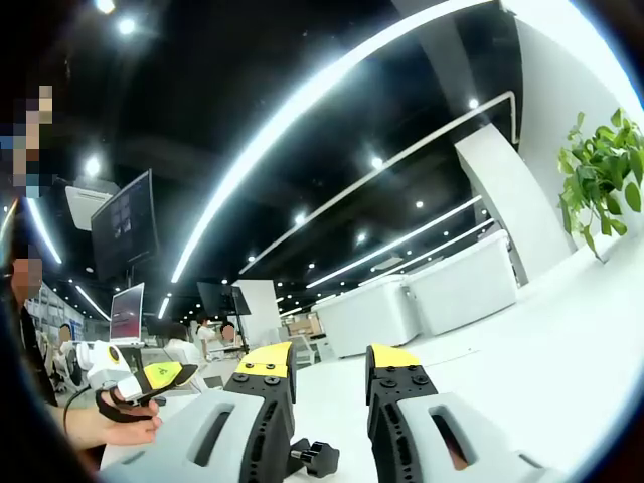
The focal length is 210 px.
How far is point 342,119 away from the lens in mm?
2243

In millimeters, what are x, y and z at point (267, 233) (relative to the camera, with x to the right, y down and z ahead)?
(-1240, -166, 3856)

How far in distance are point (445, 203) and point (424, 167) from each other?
1.51 meters

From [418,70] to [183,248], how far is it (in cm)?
449.5

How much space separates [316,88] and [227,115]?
109.9 cm

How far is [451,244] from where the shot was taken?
15.844 feet

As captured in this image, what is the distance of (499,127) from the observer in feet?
7.59

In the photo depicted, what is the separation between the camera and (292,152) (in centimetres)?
253.3

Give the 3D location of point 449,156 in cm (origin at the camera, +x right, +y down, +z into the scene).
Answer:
(190.8, -142.4, 293.2)

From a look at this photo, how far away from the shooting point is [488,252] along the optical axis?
0.55 meters

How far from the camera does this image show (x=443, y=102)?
2.06m

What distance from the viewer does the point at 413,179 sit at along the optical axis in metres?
3.37

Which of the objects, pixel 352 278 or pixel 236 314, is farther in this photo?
pixel 352 278

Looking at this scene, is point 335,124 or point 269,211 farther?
point 269,211

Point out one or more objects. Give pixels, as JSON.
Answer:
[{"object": "black ribbed screw knob", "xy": [319, 457]}]

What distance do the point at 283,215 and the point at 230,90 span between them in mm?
2274

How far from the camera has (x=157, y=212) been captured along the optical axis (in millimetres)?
2429

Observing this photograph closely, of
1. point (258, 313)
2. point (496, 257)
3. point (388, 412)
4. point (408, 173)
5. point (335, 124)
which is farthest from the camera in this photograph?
point (258, 313)
